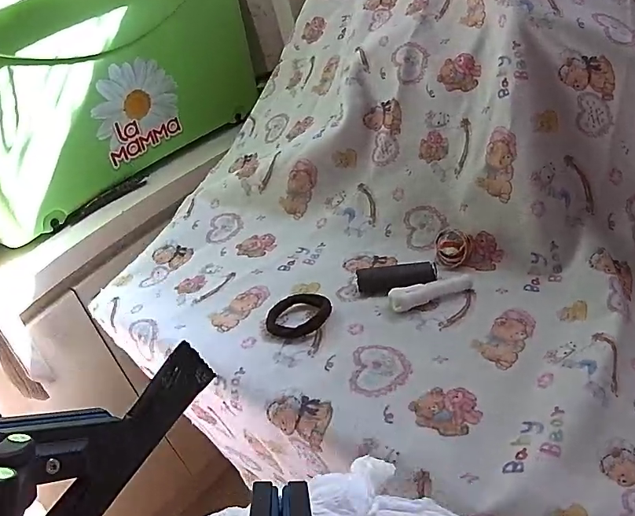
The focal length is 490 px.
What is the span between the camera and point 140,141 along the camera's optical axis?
0.523 meters

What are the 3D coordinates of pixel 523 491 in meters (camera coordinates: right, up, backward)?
(0.084, -0.087, -0.163)

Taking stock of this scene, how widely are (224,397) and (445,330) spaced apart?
0.424ft

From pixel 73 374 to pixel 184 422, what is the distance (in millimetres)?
184

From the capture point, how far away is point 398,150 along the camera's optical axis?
1.175 feet

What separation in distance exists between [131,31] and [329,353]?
42.4 cm

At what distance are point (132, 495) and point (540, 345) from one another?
1.777ft

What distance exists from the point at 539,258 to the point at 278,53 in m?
0.504

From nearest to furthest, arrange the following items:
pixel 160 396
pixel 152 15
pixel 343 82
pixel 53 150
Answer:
pixel 160 396
pixel 343 82
pixel 53 150
pixel 152 15

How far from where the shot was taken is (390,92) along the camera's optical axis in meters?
0.361

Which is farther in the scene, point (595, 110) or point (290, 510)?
point (595, 110)

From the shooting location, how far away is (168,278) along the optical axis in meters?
0.364

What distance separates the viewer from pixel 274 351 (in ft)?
0.882

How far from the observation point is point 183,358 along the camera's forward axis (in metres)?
0.189

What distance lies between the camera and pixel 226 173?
0.475 metres

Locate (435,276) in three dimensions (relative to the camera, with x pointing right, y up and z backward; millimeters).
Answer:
(71, -9, -287)

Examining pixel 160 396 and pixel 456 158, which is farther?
pixel 456 158

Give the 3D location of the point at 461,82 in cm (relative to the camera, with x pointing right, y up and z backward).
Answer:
(10.2, 12.9, -32.0)

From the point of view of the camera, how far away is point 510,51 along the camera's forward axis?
11.03 inches

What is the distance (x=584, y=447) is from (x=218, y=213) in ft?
1.107

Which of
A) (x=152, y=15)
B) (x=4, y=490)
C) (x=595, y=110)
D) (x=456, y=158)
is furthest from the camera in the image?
(x=152, y=15)

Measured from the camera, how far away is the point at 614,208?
0.880 ft

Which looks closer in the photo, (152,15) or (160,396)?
(160,396)
